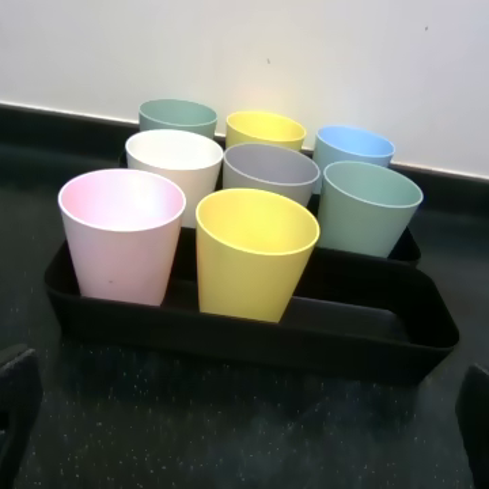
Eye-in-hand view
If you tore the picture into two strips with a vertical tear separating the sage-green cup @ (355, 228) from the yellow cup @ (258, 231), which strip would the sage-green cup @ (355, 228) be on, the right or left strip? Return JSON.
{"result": "right"}
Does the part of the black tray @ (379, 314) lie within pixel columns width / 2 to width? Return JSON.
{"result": "yes"}
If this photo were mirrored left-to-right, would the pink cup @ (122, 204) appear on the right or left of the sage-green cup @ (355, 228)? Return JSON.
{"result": "right"}
